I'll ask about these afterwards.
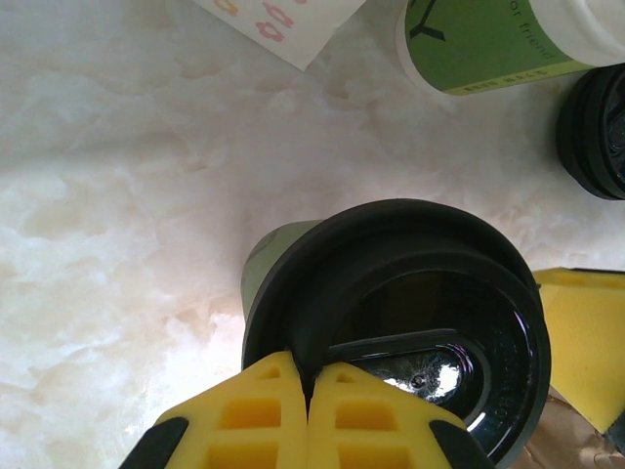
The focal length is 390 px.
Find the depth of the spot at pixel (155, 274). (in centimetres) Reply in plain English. 19.1 cm from the camera.
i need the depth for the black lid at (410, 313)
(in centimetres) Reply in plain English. About 9.3 cm.
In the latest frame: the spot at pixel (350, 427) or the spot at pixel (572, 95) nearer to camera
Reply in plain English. The nearer one is the spot at pixel (350, 427).
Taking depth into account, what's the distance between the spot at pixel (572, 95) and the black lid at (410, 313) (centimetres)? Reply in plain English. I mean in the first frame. I get 22.9 cm.
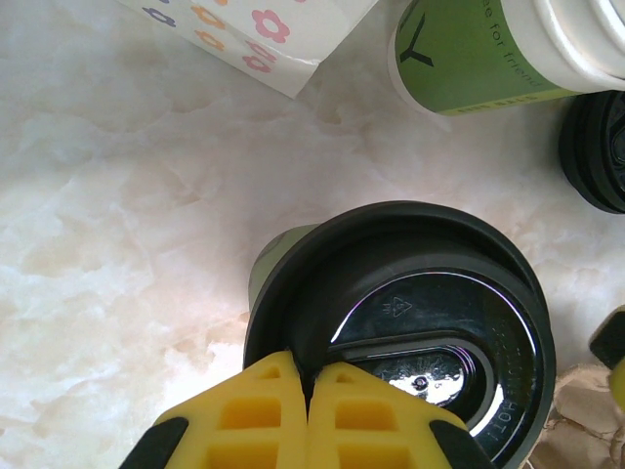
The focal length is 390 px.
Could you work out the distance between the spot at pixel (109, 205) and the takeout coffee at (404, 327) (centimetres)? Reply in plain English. They're about 15.4 cm apart.
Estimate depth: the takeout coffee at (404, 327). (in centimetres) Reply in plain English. Somewhere near 9.2 cm.
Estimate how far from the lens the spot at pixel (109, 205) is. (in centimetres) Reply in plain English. Approximately 18.4 cm.
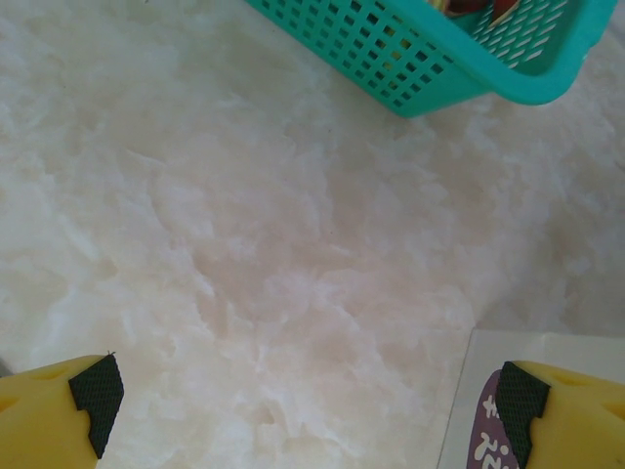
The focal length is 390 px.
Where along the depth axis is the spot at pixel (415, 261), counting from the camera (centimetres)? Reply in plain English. It's roughly 26.1 cm from the lens.
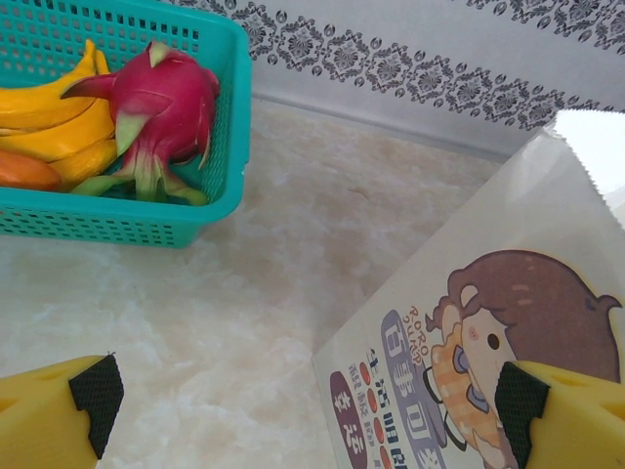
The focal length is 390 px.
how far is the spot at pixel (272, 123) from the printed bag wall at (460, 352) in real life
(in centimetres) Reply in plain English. Best guess: 40.0 cm.
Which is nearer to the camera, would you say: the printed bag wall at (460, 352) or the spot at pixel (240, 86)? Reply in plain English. The printed bag wall at (460, 352) is in front.
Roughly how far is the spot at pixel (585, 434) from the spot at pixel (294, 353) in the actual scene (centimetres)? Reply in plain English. The distance is about 28.7 cm.
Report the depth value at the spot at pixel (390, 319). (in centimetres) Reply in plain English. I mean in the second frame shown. Its depth is about 9.1 cm.
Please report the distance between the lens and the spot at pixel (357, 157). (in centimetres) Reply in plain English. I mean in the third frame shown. Roughly 26.4 cm from the viewpoint.
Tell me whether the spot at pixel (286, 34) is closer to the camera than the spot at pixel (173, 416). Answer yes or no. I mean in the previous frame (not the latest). no
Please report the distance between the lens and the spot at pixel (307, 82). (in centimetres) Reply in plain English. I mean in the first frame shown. Roughly 20.3 cm from the viewpoint.
